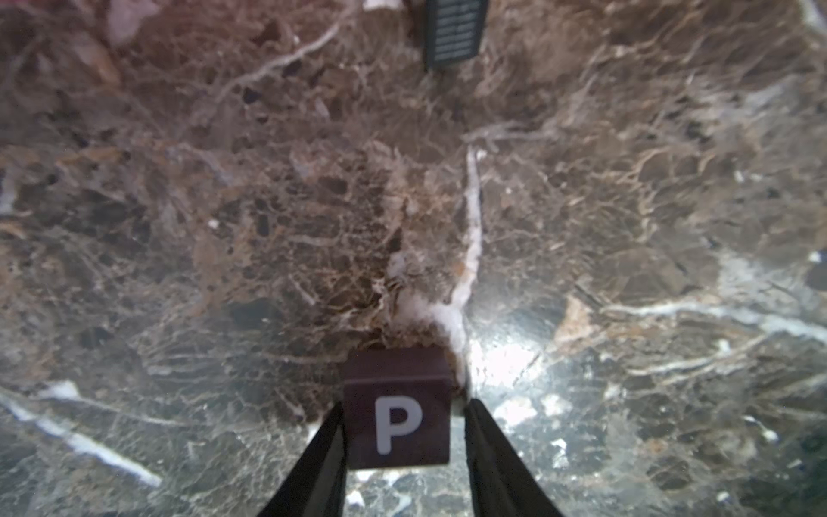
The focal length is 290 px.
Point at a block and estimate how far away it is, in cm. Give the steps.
Location: (397, 383)
Endpoints: (344, 410), (450, 405)
Apparent size = sqrt((450 - 344)**2 + (410 - 405)**2) = 106 px
Physical size ~ 2.9 cm
Distance = focal length * physical size / apparent size = 290 * 2.9 / 106 = 7.9 cm
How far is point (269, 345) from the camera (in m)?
0.09
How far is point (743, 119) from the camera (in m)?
0.08
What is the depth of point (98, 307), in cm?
8.3
